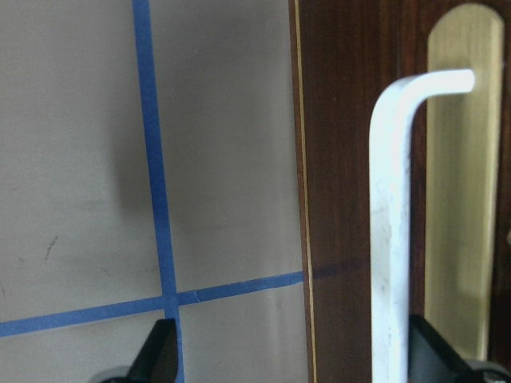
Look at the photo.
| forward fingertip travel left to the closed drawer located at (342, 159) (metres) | 0.07 |
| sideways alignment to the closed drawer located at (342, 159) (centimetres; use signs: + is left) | -4 |
